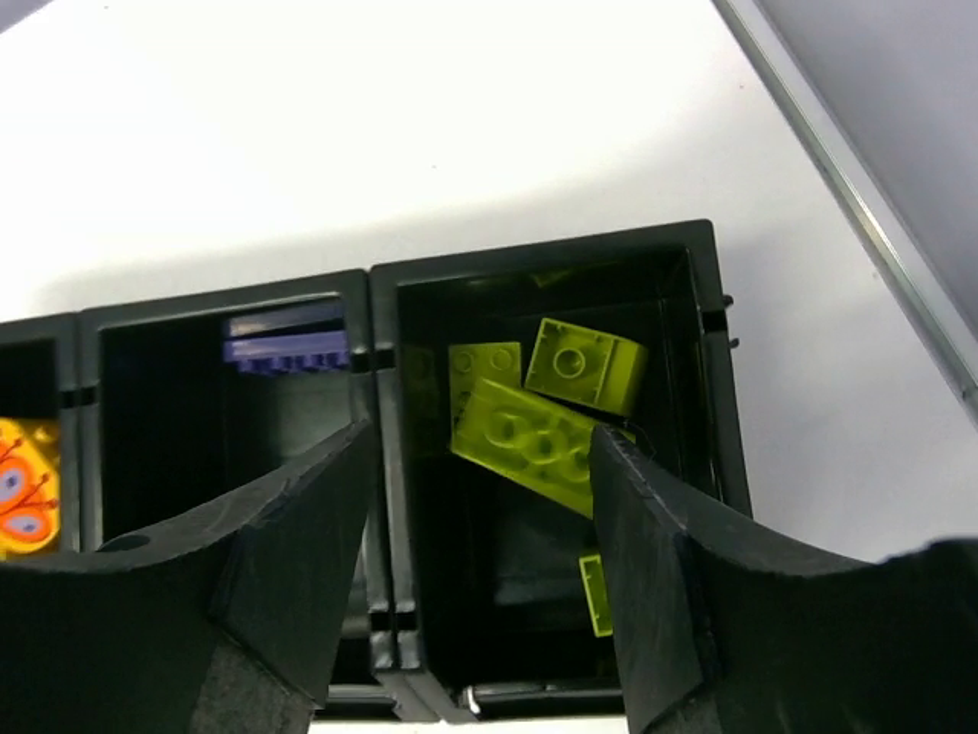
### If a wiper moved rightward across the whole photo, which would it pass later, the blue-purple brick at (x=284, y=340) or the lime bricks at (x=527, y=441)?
the lime bricks

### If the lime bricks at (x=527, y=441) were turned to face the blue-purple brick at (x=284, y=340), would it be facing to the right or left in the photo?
left

